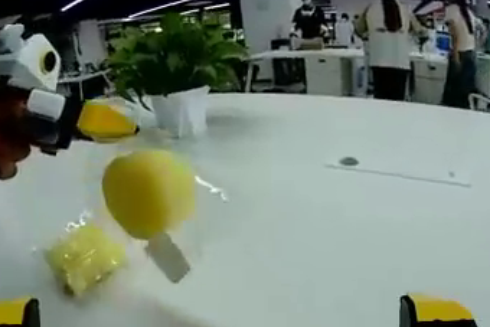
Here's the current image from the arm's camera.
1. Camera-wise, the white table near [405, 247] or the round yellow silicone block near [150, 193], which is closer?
round yellow silicone block
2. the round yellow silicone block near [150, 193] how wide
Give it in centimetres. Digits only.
7.7
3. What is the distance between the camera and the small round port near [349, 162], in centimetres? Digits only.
55.1
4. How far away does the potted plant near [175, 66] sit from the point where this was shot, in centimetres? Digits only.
68.1
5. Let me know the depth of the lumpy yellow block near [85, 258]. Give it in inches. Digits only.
12.9
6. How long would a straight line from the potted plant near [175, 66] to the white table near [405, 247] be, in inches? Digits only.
23.5
